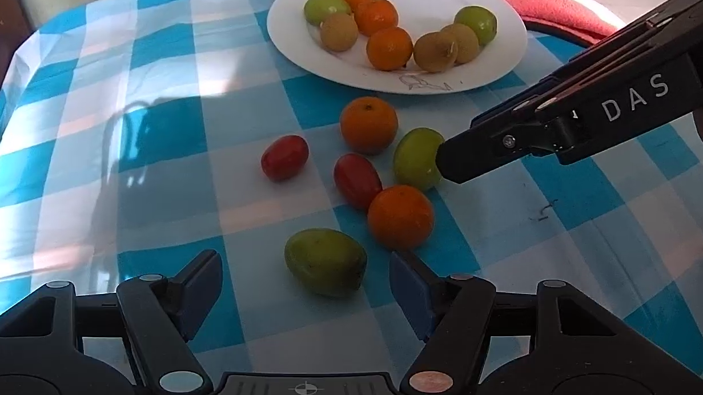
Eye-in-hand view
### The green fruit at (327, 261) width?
3.5 cm

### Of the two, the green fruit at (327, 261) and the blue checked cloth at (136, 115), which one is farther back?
The blue checked cloth

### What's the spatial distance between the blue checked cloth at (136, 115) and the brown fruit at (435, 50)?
20.2 cm

